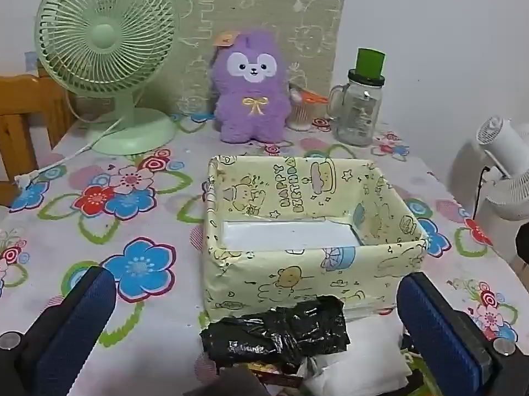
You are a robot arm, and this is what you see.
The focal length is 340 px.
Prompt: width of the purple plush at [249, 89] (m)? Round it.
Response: 0.14 m

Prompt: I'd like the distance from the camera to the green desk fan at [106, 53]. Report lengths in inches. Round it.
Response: 16 in

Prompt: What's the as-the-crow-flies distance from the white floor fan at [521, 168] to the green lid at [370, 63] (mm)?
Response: 509 mm

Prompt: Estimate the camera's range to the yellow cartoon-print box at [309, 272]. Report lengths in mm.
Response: 257 mm

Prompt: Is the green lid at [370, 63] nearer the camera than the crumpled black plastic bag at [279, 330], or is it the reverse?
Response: the crumpled black plastic bag

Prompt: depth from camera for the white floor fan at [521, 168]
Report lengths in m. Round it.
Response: 0.66 m

